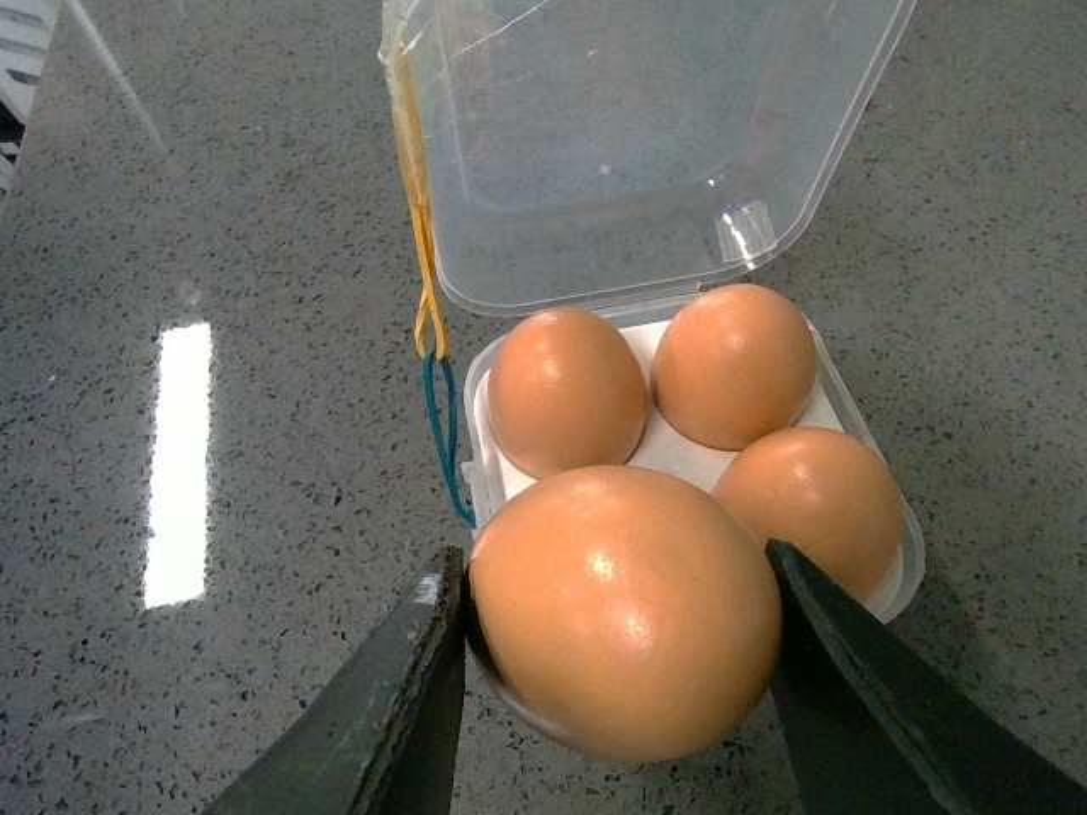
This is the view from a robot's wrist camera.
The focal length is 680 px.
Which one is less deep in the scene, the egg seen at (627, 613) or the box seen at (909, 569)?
The egg sits closer.
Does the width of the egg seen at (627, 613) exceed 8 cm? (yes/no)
No.
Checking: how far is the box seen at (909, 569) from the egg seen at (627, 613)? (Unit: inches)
Just about 3.9 in.
